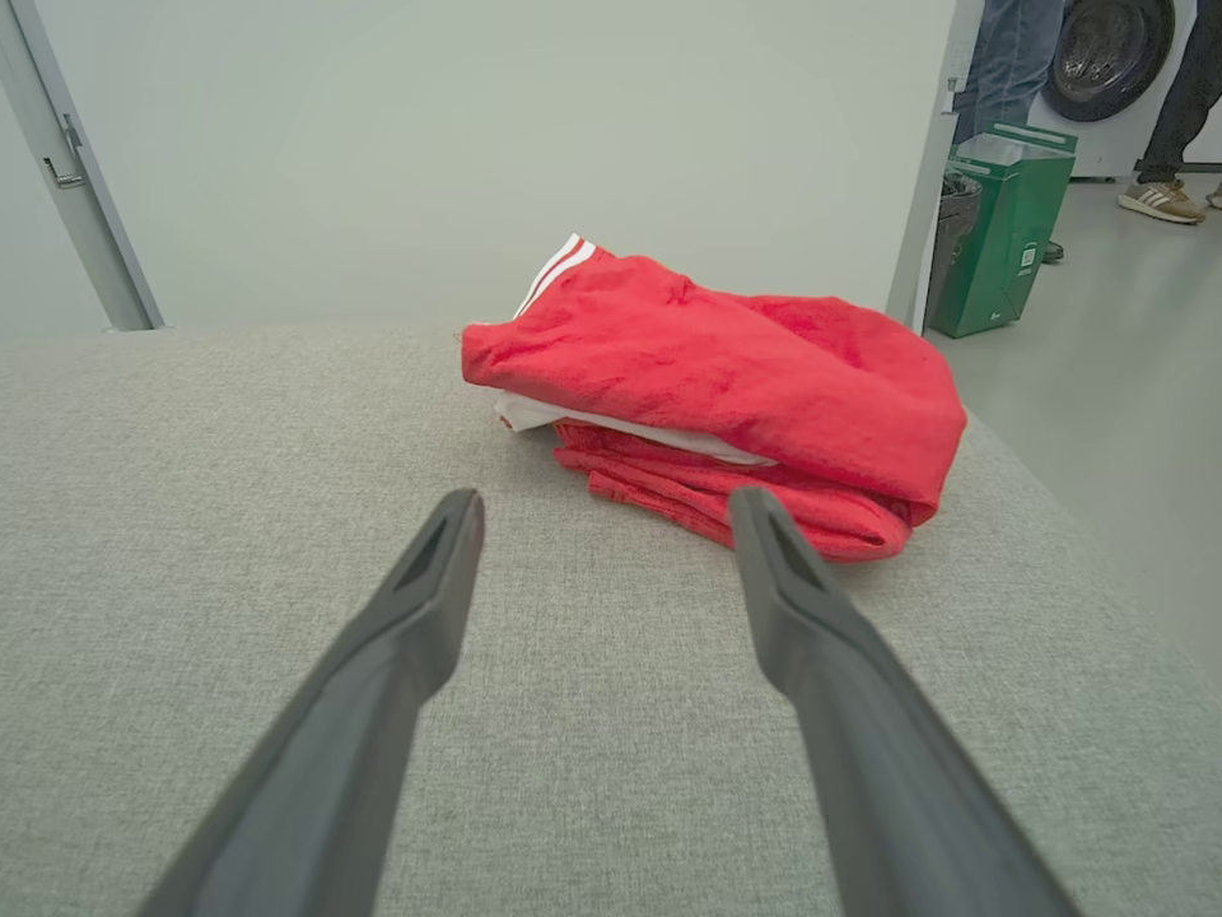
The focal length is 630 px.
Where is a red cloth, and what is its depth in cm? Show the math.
Position in the image: (791, 373)
Opposite edges: (463, 349), (950, 459)
Apparent size = sqrt((950 - 463)^2 + (459 - 349)^2) = 499 px
Real size ≈ 19.7 cm
Distance from the camera = focal length * real size / apparent size = 630 * 19.7 / 499 = 24.9 cm
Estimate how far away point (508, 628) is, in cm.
22.8
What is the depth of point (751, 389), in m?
0.248
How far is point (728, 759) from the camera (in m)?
0.193
